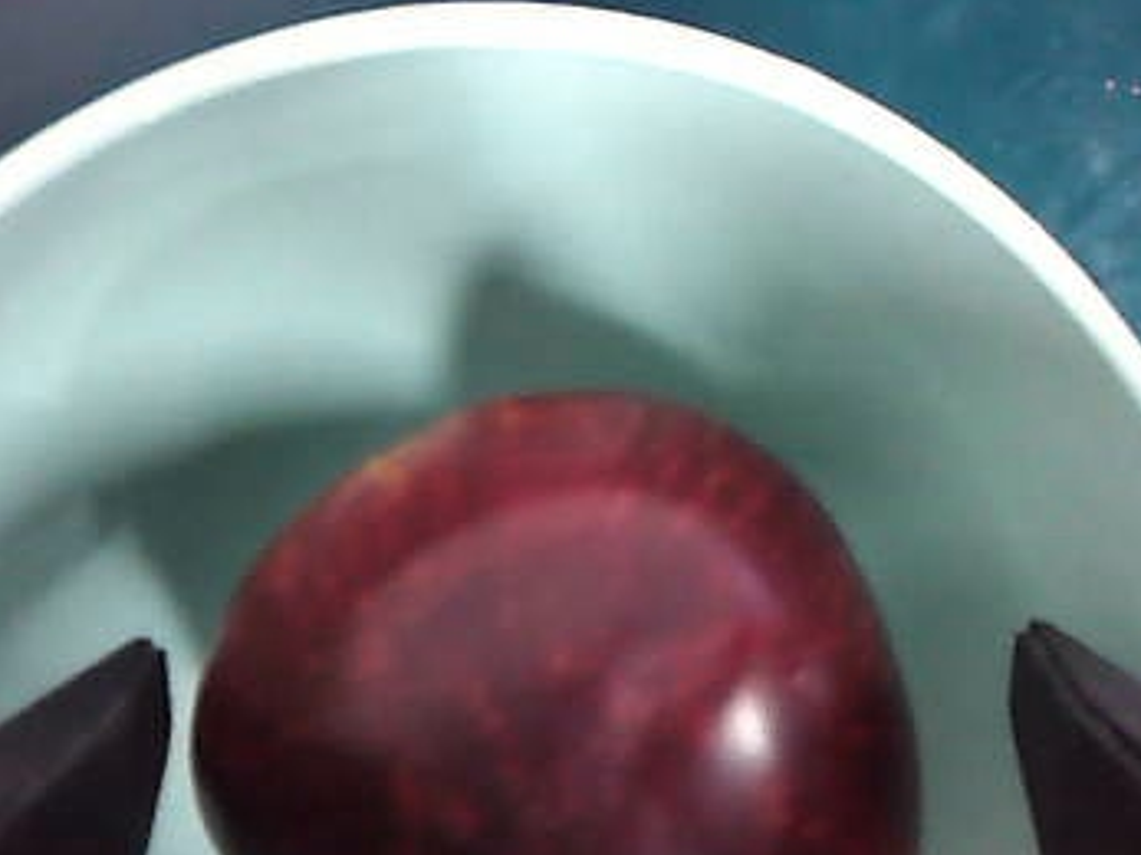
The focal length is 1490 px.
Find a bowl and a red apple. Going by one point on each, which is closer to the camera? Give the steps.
Bowl: at (327, 231), depth ≈ 14.0 cm
Red apple: at (554, 741), depth ≈ 10.5 cm
Comparison: 10.5 < 14.0
Closer: red apple
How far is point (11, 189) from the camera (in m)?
0.110
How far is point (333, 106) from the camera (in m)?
0.122
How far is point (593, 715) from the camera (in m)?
0.106
